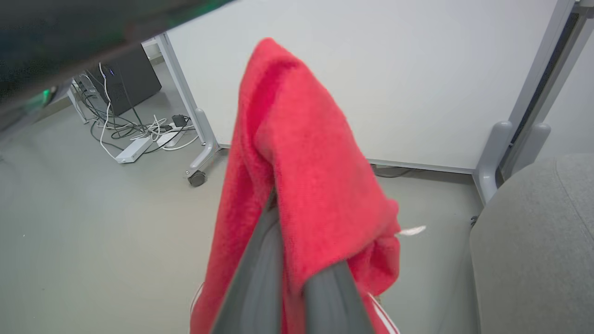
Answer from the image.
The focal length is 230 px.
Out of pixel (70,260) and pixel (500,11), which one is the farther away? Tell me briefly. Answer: Farther: pixel (70,260)
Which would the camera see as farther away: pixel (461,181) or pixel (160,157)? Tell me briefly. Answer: Looks like pixel (160,157).
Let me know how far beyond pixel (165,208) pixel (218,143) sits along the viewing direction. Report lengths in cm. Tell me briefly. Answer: Pixel (218,143) is farther by 14.3 centimeters.
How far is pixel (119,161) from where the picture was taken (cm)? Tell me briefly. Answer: Estimated at 108.5 centimeters.
